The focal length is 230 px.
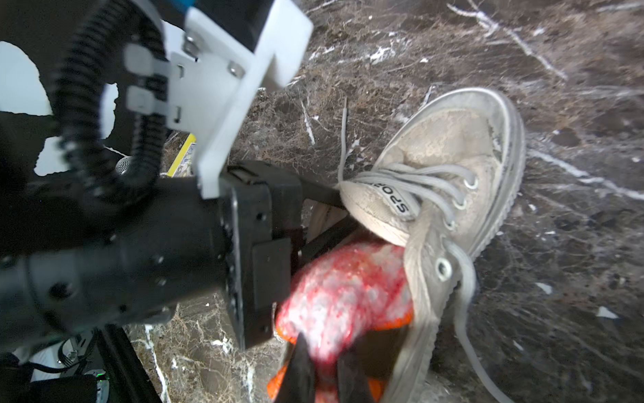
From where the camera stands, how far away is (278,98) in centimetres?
36.8

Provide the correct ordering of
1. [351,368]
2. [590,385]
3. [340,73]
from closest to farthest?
[351,368] → [590,385] → [340,73]

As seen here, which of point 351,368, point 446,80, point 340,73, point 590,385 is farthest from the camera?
point 340,73

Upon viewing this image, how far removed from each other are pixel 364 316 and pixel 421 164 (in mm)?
131

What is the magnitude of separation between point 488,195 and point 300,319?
0.13m

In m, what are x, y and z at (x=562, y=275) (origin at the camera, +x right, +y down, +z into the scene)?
(0.159, 0.046, 0.152)

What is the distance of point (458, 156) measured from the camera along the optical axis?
165mm

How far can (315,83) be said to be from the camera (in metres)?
0.34

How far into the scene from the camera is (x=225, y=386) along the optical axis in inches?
8.51

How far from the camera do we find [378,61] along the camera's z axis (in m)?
0.31

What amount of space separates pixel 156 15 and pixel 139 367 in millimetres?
347

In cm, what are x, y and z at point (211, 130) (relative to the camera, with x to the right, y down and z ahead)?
(-4.7, -2.8, 9.7)

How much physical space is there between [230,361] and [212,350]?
0.03 metres

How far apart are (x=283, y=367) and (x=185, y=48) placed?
0.420ft

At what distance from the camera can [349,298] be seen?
0.287 feet

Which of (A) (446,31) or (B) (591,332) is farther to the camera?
(A) (446,31)

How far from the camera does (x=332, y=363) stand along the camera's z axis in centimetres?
7.5

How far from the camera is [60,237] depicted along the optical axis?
7.5 cm

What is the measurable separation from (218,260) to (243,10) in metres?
0.10

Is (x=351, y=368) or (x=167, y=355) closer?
(x=351, y=368)

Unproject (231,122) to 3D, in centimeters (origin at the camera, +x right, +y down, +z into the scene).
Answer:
(-3.6, -2.9, 9.4)

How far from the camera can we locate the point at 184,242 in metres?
0.09

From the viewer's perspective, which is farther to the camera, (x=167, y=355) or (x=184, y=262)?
(x=167, y=355)
